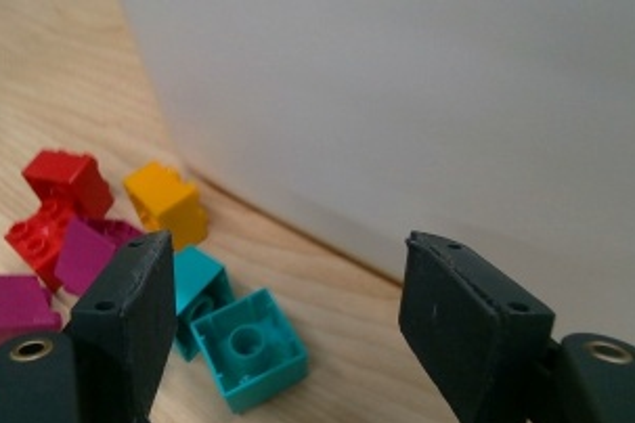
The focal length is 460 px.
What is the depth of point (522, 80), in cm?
9.3
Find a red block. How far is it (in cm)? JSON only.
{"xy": [59, 174], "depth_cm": 21.6}
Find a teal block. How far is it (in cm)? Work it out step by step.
Pixel: (246, 336)
Opposite edges: (231, 307), (275, 395)
Span in pixels = √((275 - 231)² + (395 - 307)²) = 98 px
Physical span ≈ 3.5 cm
Depth = focal length × physical span / span in pixels = 460 × 3.5 / 98 = 16.4 cm
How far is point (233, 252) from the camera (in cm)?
21.2
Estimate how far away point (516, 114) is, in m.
0.098
